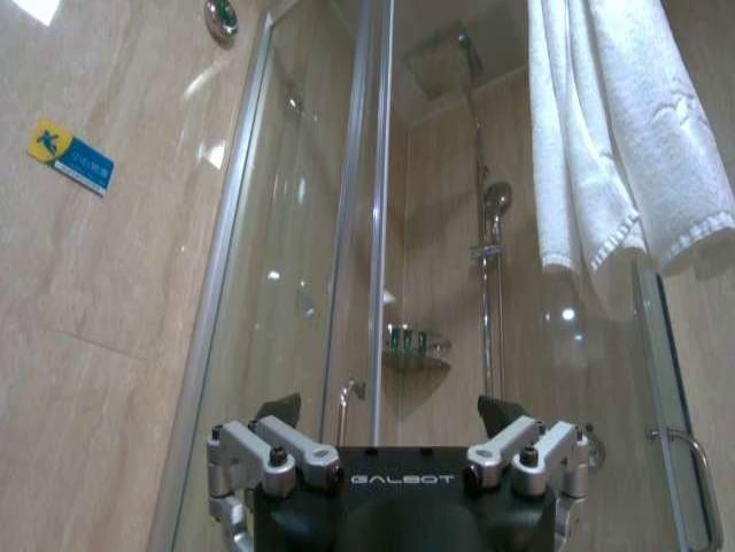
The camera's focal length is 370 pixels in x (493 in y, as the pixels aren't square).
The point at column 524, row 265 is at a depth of 124.2 centimeters.
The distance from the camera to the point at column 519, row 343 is 118.9 centimeters.
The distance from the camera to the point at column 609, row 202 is 54.7 centimeters.
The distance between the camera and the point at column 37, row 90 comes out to 66.0 centimeters.
